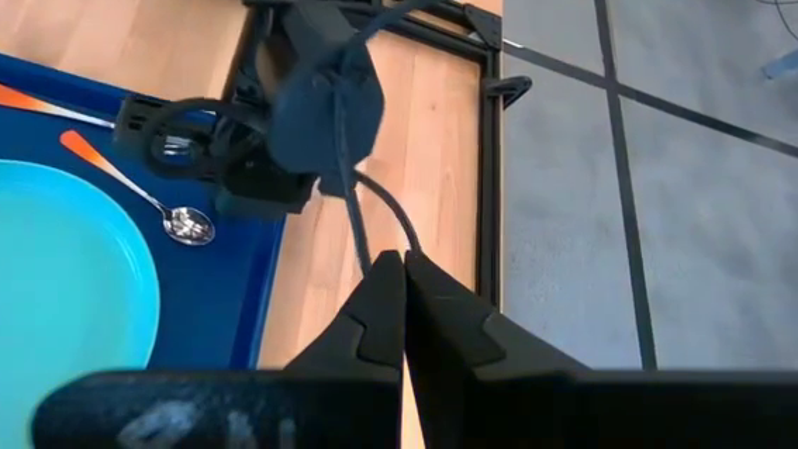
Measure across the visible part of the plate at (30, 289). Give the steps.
True size ≈ 19.8 cm
Opposite edges: (29, 163), (29, 417)
Apparent size = 417 - 163 = 254 px
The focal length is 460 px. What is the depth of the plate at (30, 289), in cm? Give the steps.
Distance = focal length · true size / apparent size = 460 · 19.8 / 254 = 35.9 cm
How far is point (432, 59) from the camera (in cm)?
61.2
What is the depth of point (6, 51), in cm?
43.2
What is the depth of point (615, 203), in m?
1.70
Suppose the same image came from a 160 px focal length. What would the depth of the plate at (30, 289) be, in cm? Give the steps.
Distance = focal length · true size / apparent size = 160 · 19.8 / 254 = 12.5 cm
